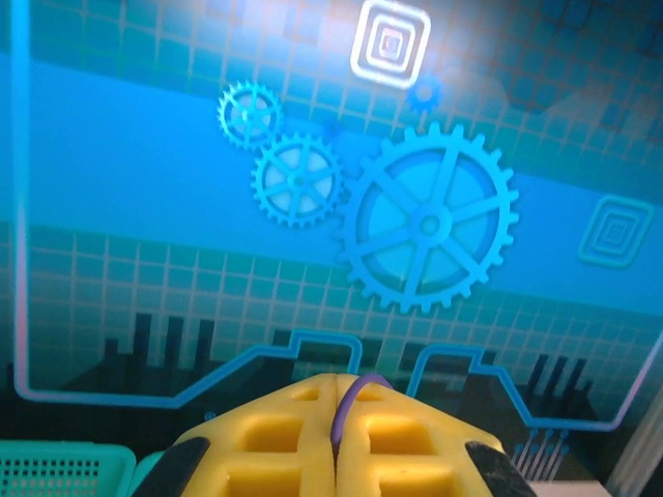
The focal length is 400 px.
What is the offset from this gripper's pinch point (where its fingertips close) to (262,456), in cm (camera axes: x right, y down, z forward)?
(-1.1, -0.3, -3.4)

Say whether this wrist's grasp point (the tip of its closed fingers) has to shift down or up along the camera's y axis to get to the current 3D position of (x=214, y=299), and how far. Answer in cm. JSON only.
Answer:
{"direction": "down", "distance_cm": 3.9}

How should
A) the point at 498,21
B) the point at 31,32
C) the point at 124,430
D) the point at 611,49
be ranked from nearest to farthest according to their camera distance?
the point at 31,32
the point at 498,21
the point at 611,49
the point at 124,430

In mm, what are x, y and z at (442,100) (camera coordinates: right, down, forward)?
(150, -198, 541)

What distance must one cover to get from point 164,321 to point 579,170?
0.657 meters

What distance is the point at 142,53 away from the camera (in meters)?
0.457

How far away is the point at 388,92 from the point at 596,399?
713 millimetres

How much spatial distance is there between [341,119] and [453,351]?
0.424 meters

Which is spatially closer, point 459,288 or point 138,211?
point 138,211

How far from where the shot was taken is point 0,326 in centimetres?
52.6

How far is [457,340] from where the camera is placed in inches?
26.61

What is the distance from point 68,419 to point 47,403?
40 mm

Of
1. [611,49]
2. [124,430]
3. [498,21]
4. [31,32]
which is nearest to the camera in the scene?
[31,32]

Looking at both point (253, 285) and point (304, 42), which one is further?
point (253, 285)

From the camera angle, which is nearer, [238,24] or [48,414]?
[238,24]

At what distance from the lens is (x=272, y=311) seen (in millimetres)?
595

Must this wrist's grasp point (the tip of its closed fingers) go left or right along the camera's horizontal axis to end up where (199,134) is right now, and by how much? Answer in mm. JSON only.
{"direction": "left", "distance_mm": 165}

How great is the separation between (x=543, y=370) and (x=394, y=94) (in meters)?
0.563

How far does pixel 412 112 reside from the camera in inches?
21.22

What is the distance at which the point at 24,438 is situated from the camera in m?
0.585

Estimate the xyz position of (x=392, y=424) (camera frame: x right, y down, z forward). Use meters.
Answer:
(0.011, 0.031, 0.070)

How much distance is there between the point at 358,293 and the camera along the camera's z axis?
614mm

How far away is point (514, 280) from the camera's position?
2.157 feet

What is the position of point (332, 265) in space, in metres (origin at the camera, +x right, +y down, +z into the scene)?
(0.001, 0.026, 0.590)

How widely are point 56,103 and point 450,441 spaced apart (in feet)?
1.811

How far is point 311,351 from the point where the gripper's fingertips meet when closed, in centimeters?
55.3

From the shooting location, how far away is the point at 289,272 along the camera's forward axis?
22.87 inches
